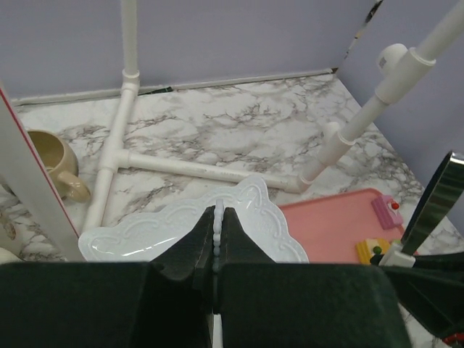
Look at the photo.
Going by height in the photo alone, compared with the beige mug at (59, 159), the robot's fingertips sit lower.
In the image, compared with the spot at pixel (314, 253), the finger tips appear higher.
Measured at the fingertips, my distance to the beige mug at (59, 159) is 39.0cm.
